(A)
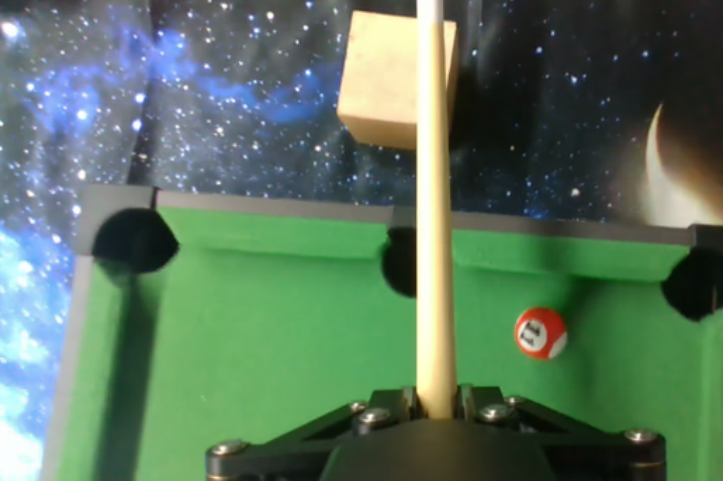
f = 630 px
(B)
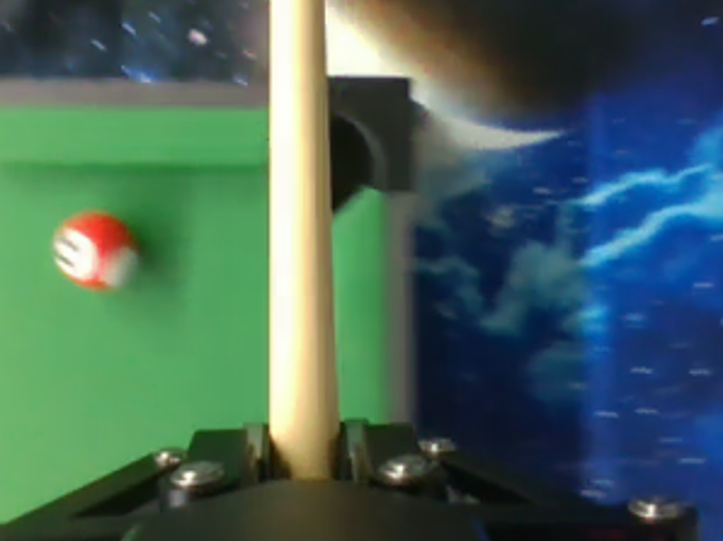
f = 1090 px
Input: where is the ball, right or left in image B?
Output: left
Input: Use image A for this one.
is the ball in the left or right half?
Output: right
